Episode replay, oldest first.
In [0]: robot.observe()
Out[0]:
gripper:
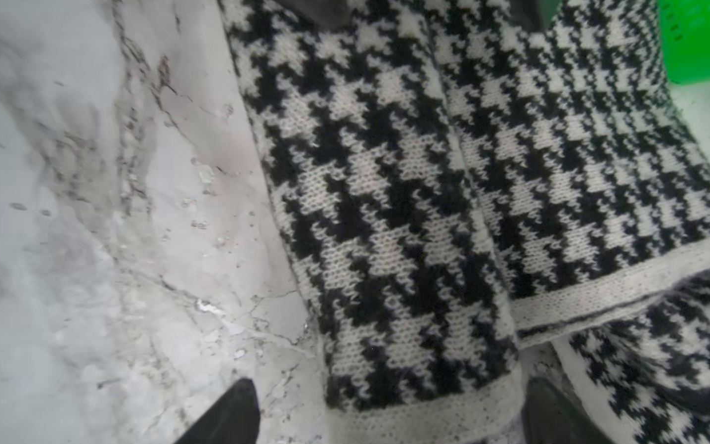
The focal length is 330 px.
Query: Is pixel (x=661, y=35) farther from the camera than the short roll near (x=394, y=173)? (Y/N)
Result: Y
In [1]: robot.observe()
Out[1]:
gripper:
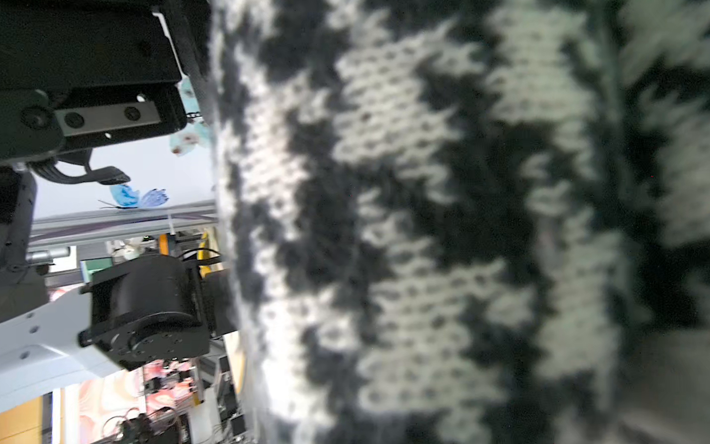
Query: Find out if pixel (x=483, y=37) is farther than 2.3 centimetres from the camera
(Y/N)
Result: Y
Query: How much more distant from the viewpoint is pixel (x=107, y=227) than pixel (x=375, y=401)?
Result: 54.8 centimetres
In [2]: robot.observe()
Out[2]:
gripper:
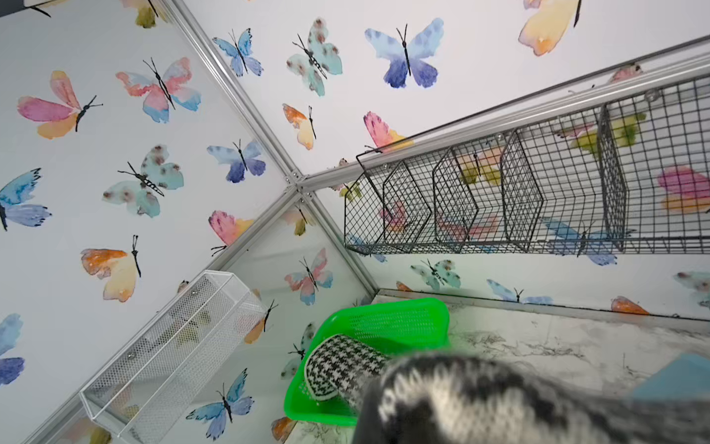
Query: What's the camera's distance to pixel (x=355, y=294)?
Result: 105.2 centimetres
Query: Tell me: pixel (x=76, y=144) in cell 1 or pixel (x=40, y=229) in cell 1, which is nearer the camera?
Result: pixel (x=76, y=144) in cell 1
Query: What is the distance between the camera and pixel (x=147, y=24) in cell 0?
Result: 16.1 centimetres
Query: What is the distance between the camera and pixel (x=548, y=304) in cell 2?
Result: 68.4 centimetres
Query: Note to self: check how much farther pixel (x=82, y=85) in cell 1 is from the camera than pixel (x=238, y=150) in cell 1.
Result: 6.0 centimetres
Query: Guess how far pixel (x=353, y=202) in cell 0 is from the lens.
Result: 11.7 centimetres
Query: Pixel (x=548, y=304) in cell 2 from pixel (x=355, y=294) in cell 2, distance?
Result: 55.3 centimetres
